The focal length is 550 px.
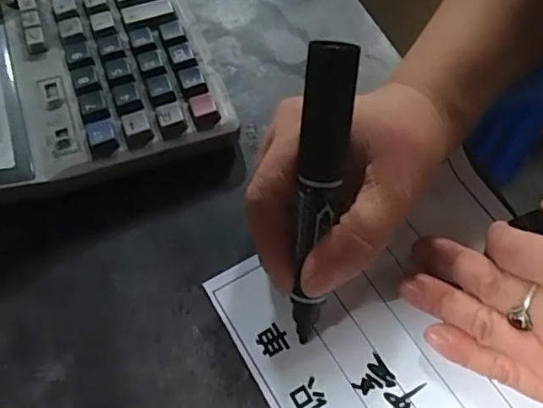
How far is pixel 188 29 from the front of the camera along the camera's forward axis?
33.0 centimetres

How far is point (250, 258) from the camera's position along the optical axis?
269 millimetres

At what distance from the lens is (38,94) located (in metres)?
0.30

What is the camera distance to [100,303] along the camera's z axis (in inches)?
10.32

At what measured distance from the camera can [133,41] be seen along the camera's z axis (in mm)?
319

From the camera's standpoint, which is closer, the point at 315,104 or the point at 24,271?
the point at 315,104

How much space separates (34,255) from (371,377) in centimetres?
17.2

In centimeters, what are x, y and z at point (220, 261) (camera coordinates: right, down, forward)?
(-2.5, 2.8, 27.0)

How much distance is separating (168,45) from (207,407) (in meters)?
0.20

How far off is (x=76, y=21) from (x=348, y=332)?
0.23 m

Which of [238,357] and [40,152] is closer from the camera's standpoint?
[238,357]

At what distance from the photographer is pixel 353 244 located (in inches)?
8.31

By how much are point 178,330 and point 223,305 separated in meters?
0.02

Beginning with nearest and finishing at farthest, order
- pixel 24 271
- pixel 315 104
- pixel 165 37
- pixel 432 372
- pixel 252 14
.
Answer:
pixel 315 104, pixel 432 372, pixel 24 271, pixel 165 37, pixel 252 14

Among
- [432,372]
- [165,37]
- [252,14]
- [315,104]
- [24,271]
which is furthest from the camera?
[252,14]

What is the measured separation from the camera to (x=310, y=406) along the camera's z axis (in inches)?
9.27

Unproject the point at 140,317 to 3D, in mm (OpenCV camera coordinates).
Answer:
(-61, 53, 258)

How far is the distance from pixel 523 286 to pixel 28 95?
26.1cm

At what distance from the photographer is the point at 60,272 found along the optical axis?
271 millimetres

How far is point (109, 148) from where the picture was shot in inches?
10.97

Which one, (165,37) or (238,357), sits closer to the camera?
(238,357)

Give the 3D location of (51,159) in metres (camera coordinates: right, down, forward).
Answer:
(-0.108, -0.022, 0.276)

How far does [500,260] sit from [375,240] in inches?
2.29
